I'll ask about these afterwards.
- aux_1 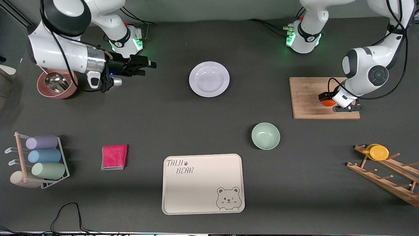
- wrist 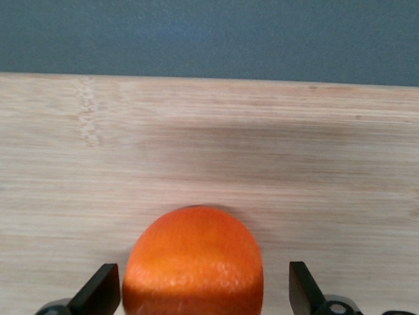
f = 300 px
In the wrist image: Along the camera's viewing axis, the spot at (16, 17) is 152mm out.
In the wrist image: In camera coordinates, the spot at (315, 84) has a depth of 143mm.
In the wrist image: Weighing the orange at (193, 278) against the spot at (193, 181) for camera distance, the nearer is the orange at (193, 278).
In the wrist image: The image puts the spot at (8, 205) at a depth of 172mm.
